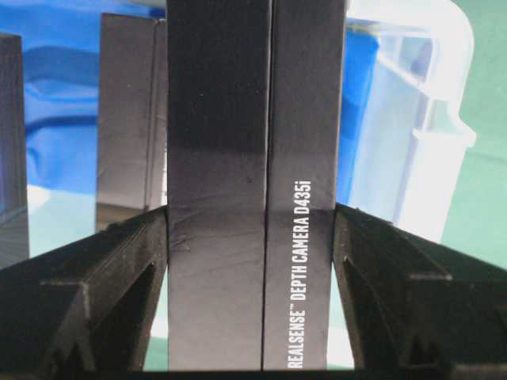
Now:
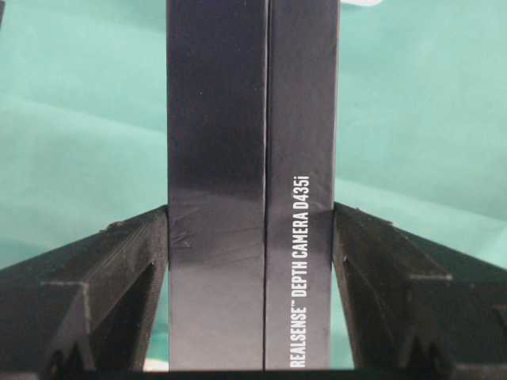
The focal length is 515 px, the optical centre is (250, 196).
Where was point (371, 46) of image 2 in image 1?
hidden
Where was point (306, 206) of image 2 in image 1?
moved
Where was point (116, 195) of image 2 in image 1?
out of view
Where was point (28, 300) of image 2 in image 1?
on the gripper
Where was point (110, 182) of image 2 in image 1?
out of view
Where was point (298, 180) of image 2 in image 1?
moved
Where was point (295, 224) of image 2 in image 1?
moved
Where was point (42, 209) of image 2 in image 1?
out of view
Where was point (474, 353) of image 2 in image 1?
on the gripper
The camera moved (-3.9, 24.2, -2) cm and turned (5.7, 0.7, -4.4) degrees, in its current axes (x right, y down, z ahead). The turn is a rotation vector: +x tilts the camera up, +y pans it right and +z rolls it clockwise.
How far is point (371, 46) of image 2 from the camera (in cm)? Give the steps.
In image 1: hidden, so can't triangulate
Depth by eye: about 44.8 cm
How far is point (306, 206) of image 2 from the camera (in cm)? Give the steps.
In image 1: it moved, so can't triangulate
Depth by eye: about 14.4 cm
